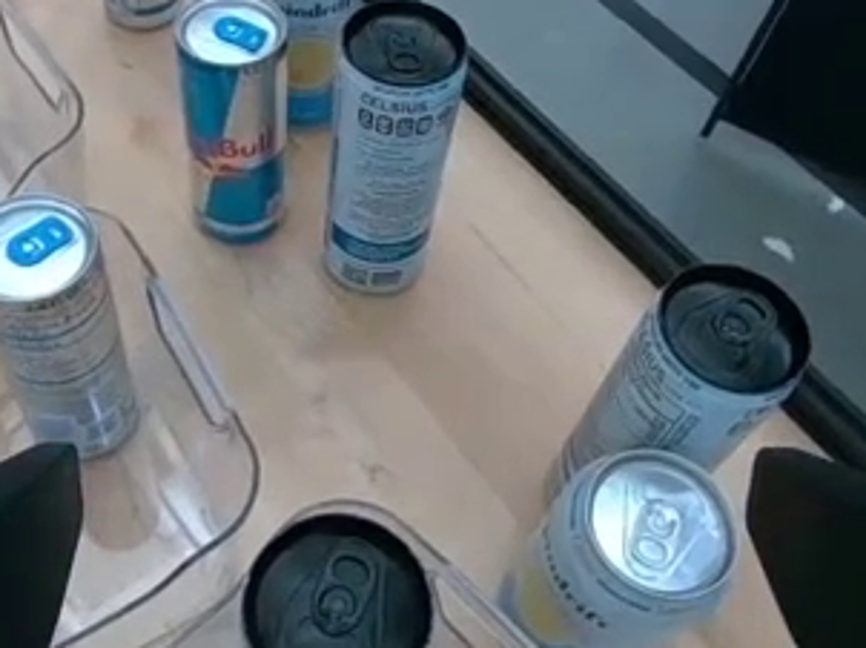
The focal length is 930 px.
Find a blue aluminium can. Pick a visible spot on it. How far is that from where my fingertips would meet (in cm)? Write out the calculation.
Where the fingertips would meet: at (425, 472), depth ~ 10.9 cm
Blue aluminium can: at (230, 24), depth ~ 43.4 cm
Ahead = object depth - fingertip depth = 43.4 - 10.9 = 32.5 cm
Right of the fingertips ~ -6.0 cm
Down from the fingertips ~ -15.4 cm
Total distance = sqrt(ahead**2 + right**2 + down**2) = sqrt(32.5**2 + (-6.0)**2 + (-15.4)**2) = 36.5 cm
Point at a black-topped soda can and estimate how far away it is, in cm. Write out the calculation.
Location: (709, 368)
Edge pixels: (619, 355), (738, 441)
Apparent size = sqrt((738 - 619)**2 + (441 - 355)**2) = 147 px
Physical size ~ 5.1 cm
Depth = focal length * physical size / apparent size = 930 * 5.1 / 147 = 32.3 cm
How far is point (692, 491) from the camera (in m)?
0.330
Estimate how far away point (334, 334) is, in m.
0.505
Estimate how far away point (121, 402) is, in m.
0.433
